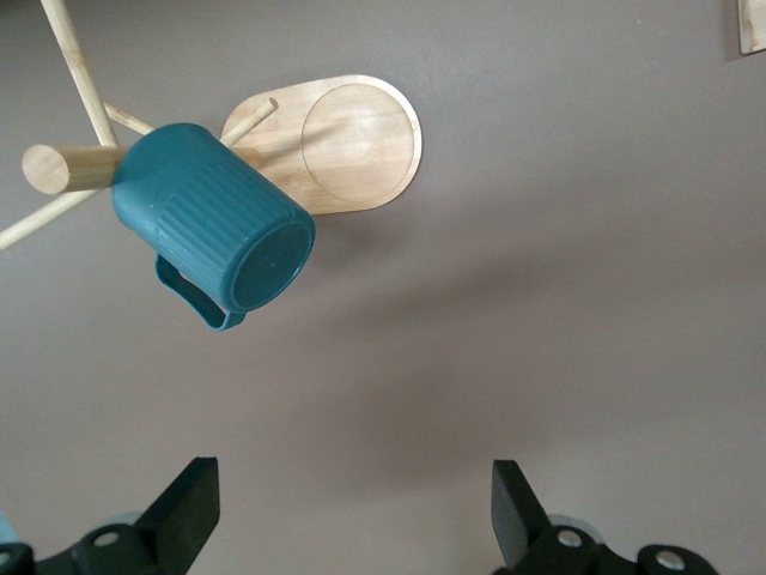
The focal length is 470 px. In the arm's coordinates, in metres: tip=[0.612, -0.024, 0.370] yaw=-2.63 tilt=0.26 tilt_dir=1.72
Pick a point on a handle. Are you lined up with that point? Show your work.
Handle: at (217, 318)
Spot straight below the gripper: (407, 238)
Error right in the image ~ -0.123 m
Error up in the image ~ -0.008 m
Image right, in the arm's axes = (cos(yaw), sin(yaw)) = (cos(-2.63), sin(-2.63)) = (-0.872, -0.490)
Image up, in the arm's axes = (-sin(yaw), cos(yaw)) = (0.490, -0.872)
Move = error right * image right + error up * image up = -0.123 * (-0.872, -0.490) + (-0.008) * (0.490, -0.872) = (0.103, 0.067) m
Goal = tip + move = (0.612, -0.024) + (0.103, 0.067) = (0.715, 0.043) m
Length of the move = sqrt(0.103**2 + 0.067**2) = 0.123 m
Lined up (within 0.02 m)? 0.123 >= 0.02, so no
